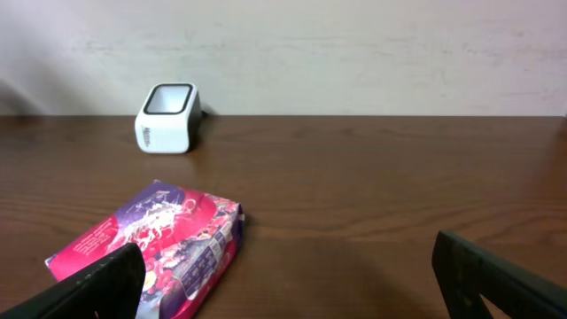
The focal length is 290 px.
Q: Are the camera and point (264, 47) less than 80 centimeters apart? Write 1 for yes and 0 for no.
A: 1
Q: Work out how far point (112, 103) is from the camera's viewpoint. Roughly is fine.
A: Approx. 61 centimeters.
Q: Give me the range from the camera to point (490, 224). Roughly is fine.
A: Approx. 33 centimeters.
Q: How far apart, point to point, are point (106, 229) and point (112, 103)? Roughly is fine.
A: Approx. 44 centimeters.
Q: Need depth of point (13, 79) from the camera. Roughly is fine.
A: Approx. 60 centimeters.
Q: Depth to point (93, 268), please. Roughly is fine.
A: Approx. 7 centimeters.
